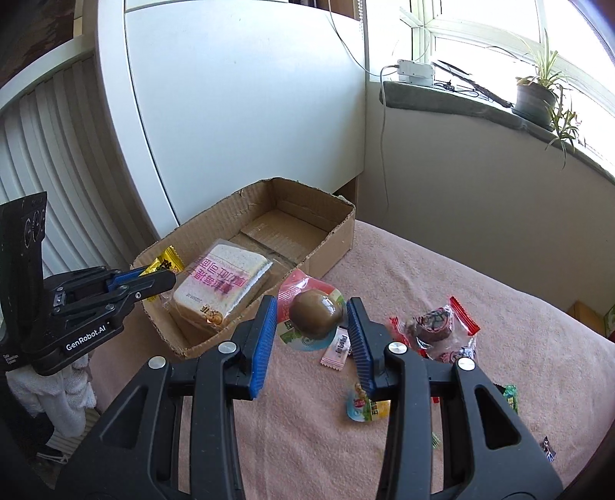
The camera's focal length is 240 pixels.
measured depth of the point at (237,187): 409 mm
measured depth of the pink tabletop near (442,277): 266 mm
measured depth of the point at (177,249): 285 mm
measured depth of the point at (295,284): 124 mm
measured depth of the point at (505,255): 539 mm
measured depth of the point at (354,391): 171 mm
